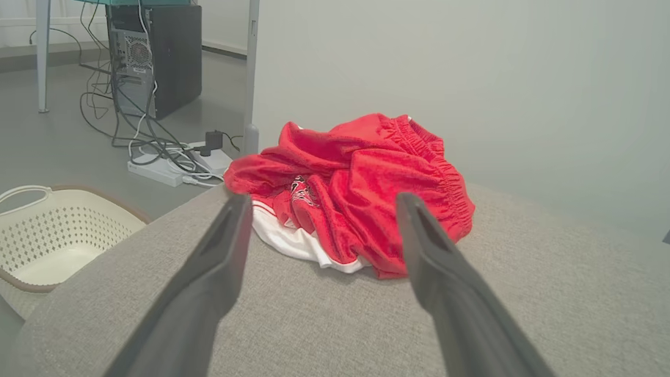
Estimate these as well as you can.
spatial distance the point at (631, 303) to the garment at (351, 199) ... 26 cm
the point at (631, 303) vs the point at (31, 181) nearer ... the point at (631, 303)
the garment at (351, 199) depth ... 31 cm
the point at (5, 4) distance from lens ... 179 cm
the point at (22, 350) camera distance ... 25 cm
distance camera to the point at (421, 354) ... 25 cm
